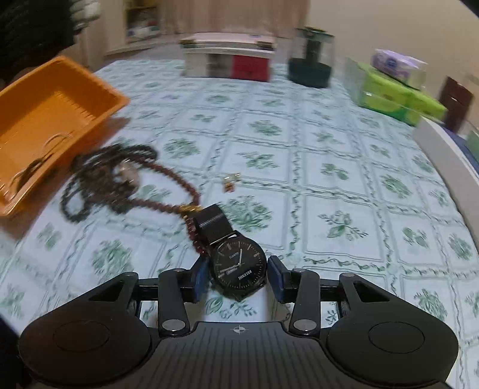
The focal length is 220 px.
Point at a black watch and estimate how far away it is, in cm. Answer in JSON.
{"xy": [236, 258], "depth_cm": 13.2}
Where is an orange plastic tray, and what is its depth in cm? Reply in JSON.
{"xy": [70, 107], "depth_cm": 29.0}
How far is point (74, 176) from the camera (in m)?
0.21
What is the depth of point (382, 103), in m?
0.41
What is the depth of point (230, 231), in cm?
14.4
